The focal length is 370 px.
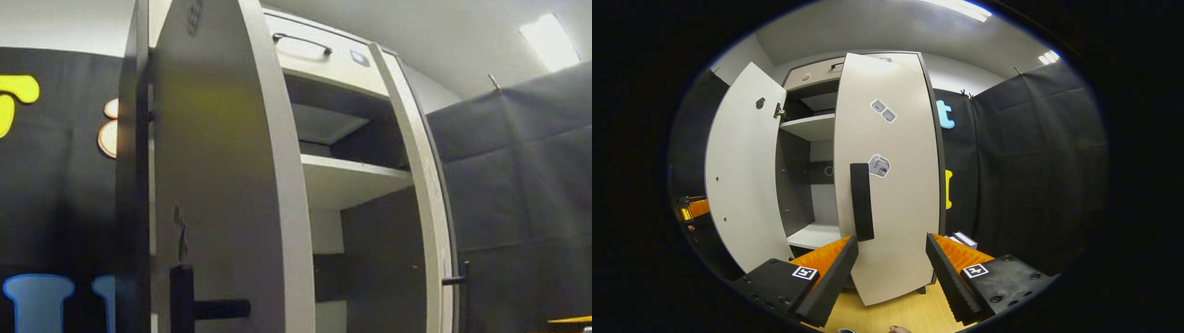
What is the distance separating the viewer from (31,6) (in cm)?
95.8

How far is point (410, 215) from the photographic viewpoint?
696 millimetres

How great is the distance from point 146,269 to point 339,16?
221.9cm

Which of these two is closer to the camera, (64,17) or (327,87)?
(327,87)

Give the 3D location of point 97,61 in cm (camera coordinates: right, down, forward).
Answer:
(-56.6, -40.3, 96.5)

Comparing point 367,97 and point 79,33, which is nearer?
point 367,97

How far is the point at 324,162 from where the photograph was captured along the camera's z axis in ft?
1.82

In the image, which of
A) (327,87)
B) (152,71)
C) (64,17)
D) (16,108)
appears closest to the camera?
(152,71)

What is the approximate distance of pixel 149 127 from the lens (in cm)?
41.0

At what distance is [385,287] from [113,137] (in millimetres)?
791

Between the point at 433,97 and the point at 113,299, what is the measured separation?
2865 mm

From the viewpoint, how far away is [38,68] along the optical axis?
827 mm

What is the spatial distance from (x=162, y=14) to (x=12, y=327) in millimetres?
782

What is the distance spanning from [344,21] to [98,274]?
2.17 meters

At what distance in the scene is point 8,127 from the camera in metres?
0.69

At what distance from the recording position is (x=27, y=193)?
66.5 cm

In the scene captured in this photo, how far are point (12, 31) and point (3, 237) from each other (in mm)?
809

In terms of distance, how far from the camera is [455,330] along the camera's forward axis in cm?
53.0

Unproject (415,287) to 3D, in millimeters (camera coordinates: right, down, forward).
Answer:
(248, 238, 644)

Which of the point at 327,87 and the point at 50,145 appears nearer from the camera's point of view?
the point at 327,87

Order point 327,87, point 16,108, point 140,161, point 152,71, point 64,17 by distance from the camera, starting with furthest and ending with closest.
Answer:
1. point 64,17
2. point 16,108
3. point 327,87
4. point 152,71
5. point 140,161

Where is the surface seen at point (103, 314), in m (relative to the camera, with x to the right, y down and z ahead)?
(-0.424, 0.379, 0.663)

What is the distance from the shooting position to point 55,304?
23.71 inches
